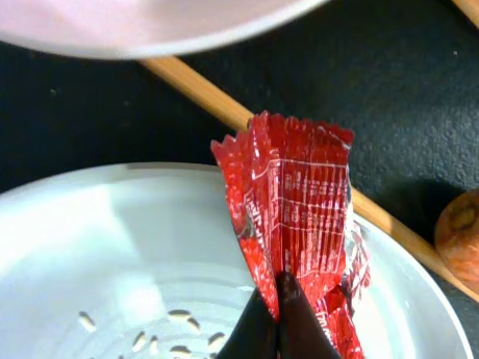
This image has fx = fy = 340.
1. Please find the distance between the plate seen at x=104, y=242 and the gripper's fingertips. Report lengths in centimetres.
~5.6 centimetres
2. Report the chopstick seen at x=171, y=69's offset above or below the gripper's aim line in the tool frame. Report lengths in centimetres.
5.7 centimetres up
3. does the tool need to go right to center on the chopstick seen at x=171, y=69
No
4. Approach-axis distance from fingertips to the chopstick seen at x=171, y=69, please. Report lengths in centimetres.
~2.8 centimetres
